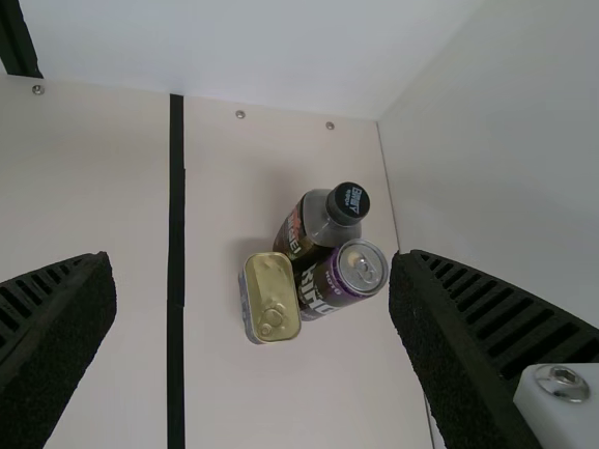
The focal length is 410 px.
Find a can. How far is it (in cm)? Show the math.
Pixel: (353, 274)
Edge pixels: (330, 255), (350, 304)
Size in pixels = √((350 − 330)² + (304 − 255)²) = 53 px
Actual size ≈ 5.2 cm
Depth = focal length × actual size / size in pixels = 410 × 5.2 / 53 = 40.2 cm
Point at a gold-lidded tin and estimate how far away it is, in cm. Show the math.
Pixel: (271, 307)
Edge pixels: (262, 253), (274, 342)
Size in pixels = √((274 − 262)² + (342 − 253)²) = 90 px
Actual size ≈ 9.8 cm
Depth = focal length × actual size / size in pixels = 410 × 9.8 / 90 = 44.6 cm
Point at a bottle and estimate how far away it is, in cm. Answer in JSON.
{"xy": [325, 219], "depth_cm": 40.4}
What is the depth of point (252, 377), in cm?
46.2
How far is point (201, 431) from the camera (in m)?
0.427
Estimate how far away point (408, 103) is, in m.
0.577
